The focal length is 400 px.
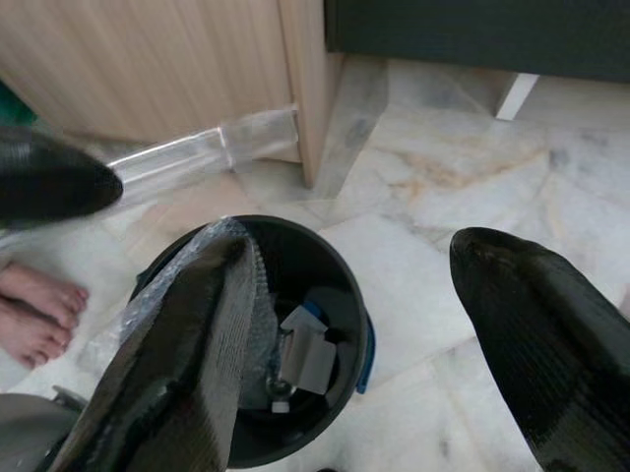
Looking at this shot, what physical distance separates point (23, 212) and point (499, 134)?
886mm

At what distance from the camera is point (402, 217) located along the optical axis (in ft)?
2.608

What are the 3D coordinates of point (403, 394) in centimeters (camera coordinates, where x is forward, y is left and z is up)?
(66.5, -14.7, -27.4)

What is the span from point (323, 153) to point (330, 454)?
562mm

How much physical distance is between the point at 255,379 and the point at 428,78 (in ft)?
2.361

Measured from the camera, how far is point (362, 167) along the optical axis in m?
0.837

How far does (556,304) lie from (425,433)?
674mm

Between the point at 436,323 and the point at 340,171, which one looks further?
the point at 340,171

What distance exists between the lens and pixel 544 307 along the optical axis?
0.214ft

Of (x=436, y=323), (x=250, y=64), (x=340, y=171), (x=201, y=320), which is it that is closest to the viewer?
(x=201, y=320)

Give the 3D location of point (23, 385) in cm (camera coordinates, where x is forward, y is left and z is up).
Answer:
(73.5, 53.1, -28.6)

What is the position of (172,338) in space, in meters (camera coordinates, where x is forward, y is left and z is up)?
(0.061, 0.021, -0.017)

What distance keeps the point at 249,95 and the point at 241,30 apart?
0.387ft

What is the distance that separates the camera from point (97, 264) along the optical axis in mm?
803

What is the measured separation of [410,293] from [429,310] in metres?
0.043

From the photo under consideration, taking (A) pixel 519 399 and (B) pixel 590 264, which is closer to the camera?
(A) pixel 519 399

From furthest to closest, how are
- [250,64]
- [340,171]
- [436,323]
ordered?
[340,171] → [436,323] → [250,64]

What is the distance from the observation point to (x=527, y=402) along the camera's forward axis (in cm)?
7.3

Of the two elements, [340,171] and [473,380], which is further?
[340,171]

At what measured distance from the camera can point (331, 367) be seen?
60.5 cm

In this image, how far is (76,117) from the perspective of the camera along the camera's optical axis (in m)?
0.844

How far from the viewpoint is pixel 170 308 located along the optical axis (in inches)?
2.62

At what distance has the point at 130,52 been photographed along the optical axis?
608 mm
